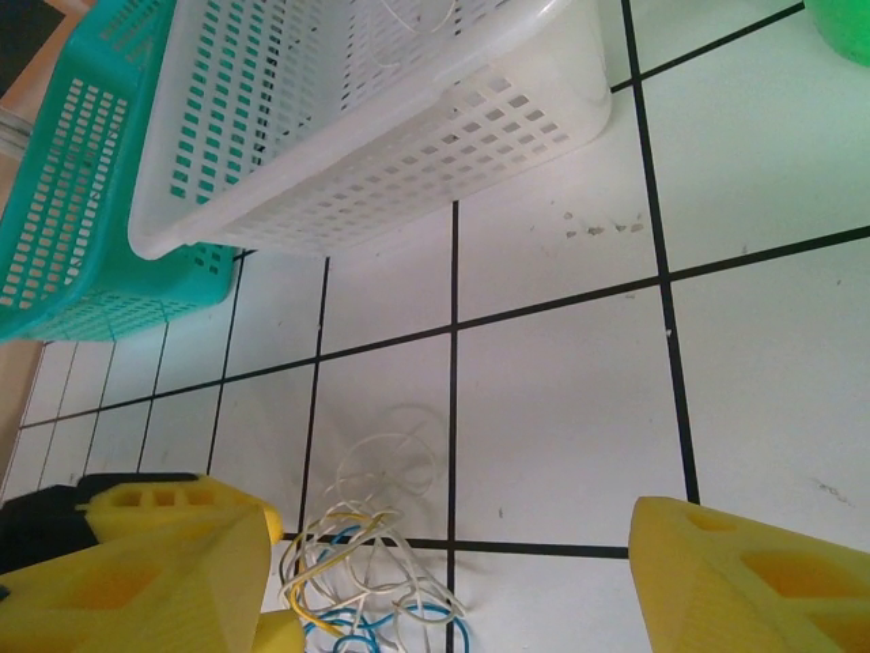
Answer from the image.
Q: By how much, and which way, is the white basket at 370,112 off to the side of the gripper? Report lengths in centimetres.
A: left 2.4 centimetres
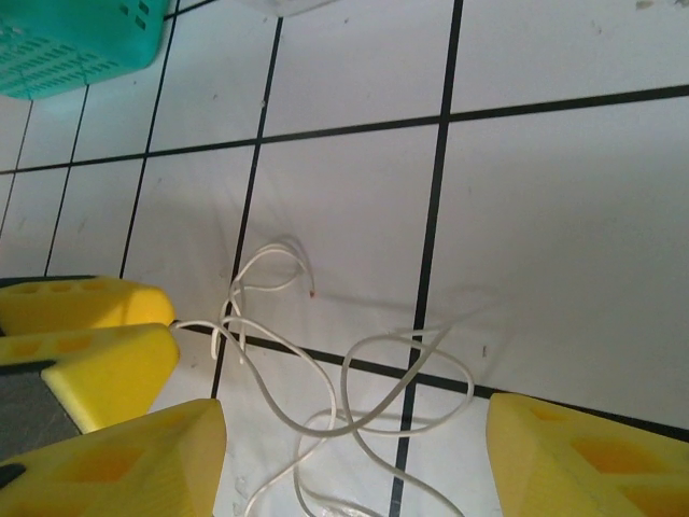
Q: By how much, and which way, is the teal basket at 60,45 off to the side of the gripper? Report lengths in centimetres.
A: left 17.0 centimetres
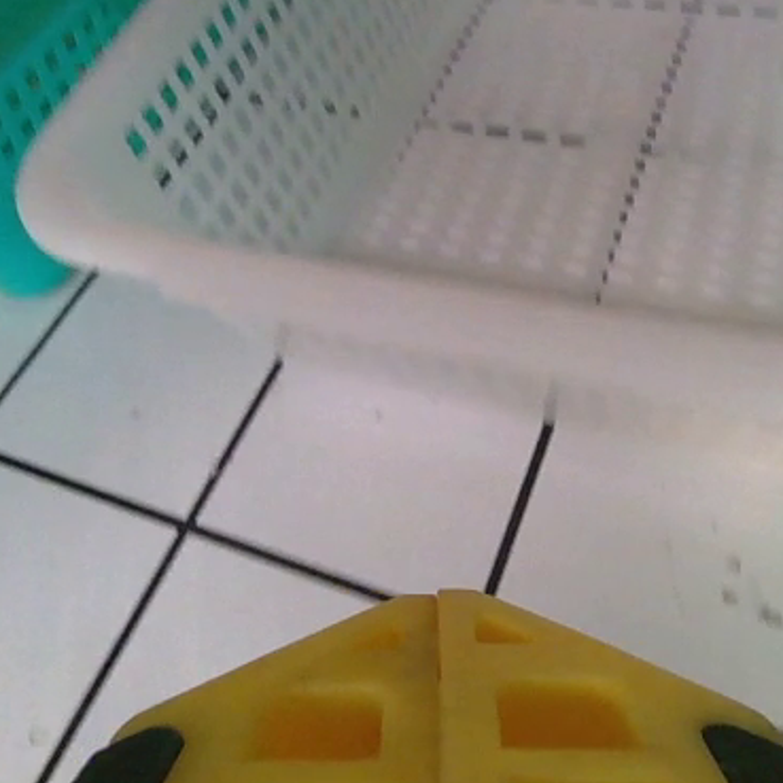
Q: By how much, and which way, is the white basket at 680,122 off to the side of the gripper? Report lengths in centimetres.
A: right 10.3 centimetres
